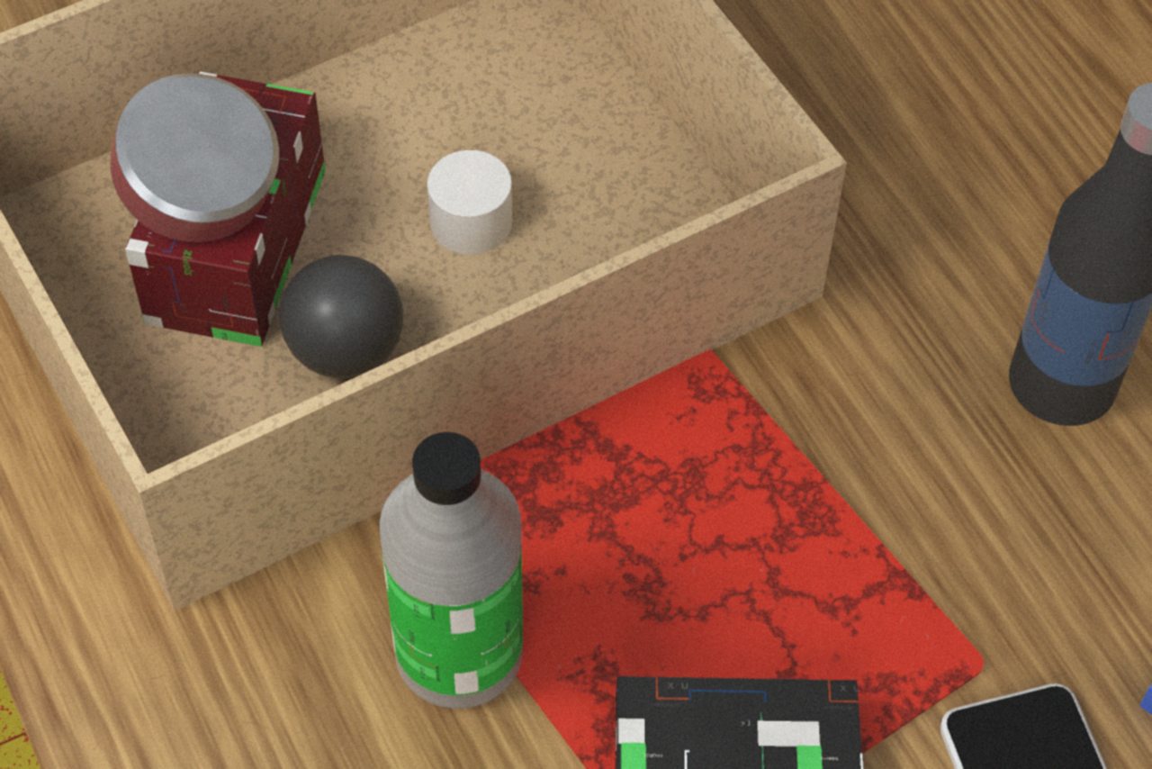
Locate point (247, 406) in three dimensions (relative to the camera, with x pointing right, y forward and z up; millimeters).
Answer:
(-179, 1208, -12)

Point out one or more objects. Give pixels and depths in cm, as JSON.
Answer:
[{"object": "bottle", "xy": [454, 575], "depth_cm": 100.1}, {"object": "cylinder", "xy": [470, 202], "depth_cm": 124.1}]

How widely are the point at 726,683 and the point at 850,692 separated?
0.061 meters

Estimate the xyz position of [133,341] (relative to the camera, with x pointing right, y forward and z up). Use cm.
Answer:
(-24.5, 123.0, 2.4)

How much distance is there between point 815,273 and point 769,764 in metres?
0.296

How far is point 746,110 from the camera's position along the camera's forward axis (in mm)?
1222

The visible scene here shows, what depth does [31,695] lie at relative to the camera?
1.116 m

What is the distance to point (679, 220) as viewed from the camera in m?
1.282

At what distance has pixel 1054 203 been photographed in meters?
1.296

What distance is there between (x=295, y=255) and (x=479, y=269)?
0.105 metres

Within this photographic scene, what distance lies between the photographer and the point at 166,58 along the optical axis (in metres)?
1.269

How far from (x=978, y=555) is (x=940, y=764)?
0.401ft

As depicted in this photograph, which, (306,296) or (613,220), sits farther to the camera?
(613,220)

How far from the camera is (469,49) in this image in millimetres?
1351

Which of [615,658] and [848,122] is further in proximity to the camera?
[848,122]

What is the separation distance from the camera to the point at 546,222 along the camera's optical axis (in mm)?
1279

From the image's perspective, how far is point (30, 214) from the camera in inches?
50.29

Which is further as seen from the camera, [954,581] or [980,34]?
[980,34]
